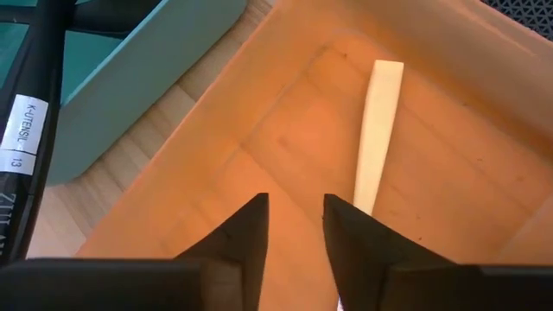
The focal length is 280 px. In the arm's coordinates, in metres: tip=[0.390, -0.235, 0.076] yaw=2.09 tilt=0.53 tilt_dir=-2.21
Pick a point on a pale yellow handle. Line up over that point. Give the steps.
Pale yellow handle: at (374, 137)
Where the gripper would land: (317, 199)
Offset right in the picture: about 0.037 m
Offset up in the picture: about 0.039 m
Picture right, in the arm's axes = (cos(yaw), sin(yaw)) = (cos(2.09), sin(2.09)) = (-0.496, 0.868)
Picture up, in the arm's axes = (-sin(yaw), cos(yaw)) = (-0.868, -0.496)
Move = offset right * picture right + offset up * picture up = 0.037 * (-0.496, 0.868) + 0.039 * (-0.868, -0.496) = (-0.052, 0.013) m
Goal = tip + move = (0.390, -0.235) + (-0.052, 0.013) = (0.338, -0.222) m
Length of the move = sqrt((-0.052)^2 + 0.013^2) = 0.054 m
Lined up before the move (within 0.02 m)? 0.054 >= 0.02, so no
